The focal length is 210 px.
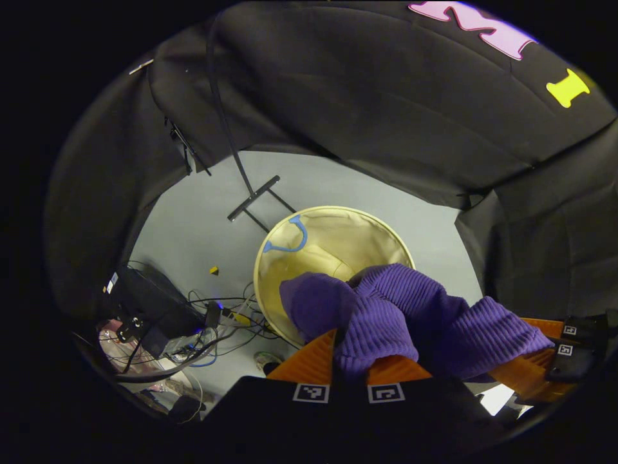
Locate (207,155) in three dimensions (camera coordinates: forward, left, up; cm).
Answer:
(95.8, 57.2, 46.0)

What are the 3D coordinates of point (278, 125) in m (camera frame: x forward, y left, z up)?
(0.802, 0.159, 0.533)

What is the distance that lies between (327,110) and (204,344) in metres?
1.114

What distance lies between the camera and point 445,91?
37.9 cm

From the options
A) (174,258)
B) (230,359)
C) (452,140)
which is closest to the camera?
(452,140)

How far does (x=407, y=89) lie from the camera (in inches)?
17.43

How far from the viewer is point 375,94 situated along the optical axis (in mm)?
512

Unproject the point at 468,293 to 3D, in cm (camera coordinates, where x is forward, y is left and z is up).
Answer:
(81.1, -83.4, -38.1)

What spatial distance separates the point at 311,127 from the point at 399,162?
42.5 cm

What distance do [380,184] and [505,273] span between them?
835mm

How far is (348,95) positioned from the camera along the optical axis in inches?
22.06

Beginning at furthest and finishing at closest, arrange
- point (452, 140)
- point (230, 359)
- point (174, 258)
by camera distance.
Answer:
point (174, 258) > point (230, 359) > point (452, 140)

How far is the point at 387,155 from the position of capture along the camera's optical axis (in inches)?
30.98

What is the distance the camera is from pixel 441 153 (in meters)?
0.649

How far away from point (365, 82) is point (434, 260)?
92.6cm

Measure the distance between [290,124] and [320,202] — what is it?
42.6 centimetres

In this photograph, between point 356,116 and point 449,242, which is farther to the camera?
point 449,242

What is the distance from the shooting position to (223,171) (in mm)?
1014

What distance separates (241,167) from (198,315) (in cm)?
66.8

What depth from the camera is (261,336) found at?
73.3 centimetres

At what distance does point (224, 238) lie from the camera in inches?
35.42

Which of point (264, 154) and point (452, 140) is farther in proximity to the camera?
point (264, 154)
